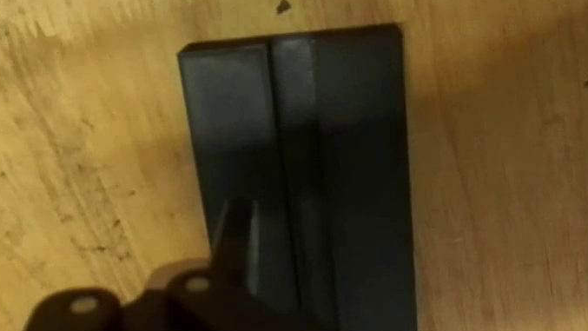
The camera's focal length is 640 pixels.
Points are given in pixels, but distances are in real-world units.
The vector from pixel (135, 256) to pixel (280, 120) has a length of 3.0in.
The camera depth at pixel (198, 285) is 4.5in.
Of pixel (280, 120) and pixel (4, 330), the camera is closer to pixel (280, 120).
The distance between the lens and pixel (135, 256) is 8.8in.
